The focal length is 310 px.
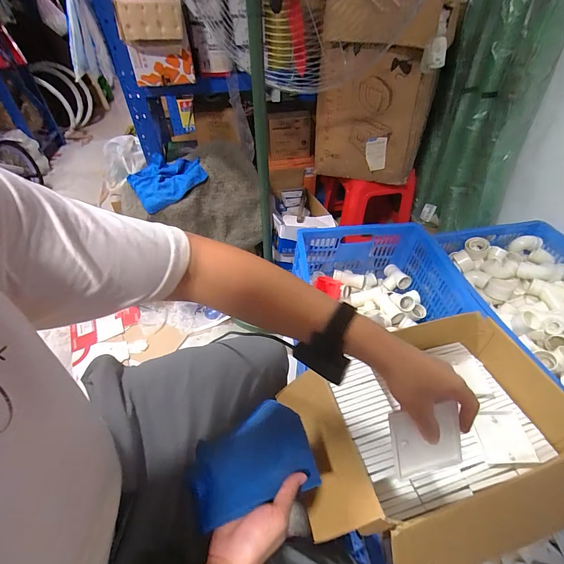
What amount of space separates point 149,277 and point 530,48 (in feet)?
3.995

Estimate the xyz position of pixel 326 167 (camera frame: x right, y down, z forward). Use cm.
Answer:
(17.7, -45.5, 122.7)

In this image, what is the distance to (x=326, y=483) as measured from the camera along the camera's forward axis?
447 mm

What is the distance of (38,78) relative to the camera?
1904 millimetres

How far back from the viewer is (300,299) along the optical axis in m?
0.341

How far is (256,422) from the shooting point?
44.3 centimetres

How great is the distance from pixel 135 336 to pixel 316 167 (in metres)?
0.998

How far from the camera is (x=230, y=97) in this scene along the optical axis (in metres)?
1.203

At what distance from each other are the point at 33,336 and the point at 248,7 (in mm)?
830

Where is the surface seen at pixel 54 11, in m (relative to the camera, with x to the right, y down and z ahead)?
(-1.434, -1.710, 1.948)

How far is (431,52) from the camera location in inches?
33.79

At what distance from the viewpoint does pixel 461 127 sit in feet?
3.836

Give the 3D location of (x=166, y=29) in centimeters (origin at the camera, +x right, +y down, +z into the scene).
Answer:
(-32.2, -70.6, 86.1)

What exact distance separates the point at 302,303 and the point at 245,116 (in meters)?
1.161

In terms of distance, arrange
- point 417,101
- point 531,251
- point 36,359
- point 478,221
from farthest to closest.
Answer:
point 478,221, point 531,251, point 417,101, point 36,359

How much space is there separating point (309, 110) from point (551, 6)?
0.816 meters

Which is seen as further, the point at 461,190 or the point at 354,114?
the point at 461,190

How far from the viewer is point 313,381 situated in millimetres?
525

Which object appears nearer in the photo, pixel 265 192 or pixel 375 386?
pixel 375 386

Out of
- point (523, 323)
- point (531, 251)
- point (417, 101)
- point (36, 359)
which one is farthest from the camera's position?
point (531, 251)

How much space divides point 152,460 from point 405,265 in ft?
3.462

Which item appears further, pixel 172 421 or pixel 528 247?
pixel 528 247

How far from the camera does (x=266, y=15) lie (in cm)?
74.0
